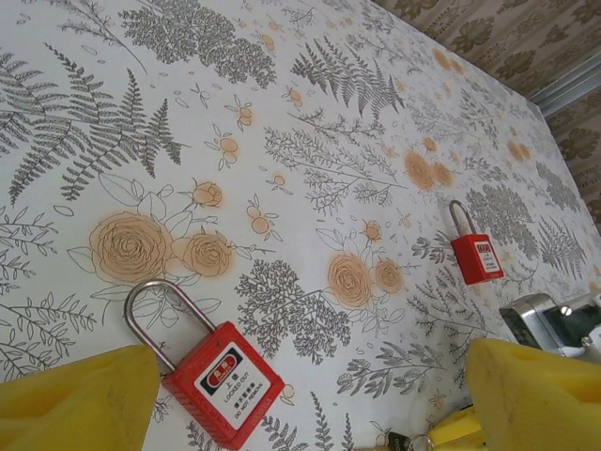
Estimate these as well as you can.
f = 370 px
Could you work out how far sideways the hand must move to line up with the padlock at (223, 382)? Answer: 3.9 cm to the left
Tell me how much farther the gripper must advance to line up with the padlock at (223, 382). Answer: approximately 5.1 cm
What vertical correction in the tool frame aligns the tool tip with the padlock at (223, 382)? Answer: 6.8 cm down
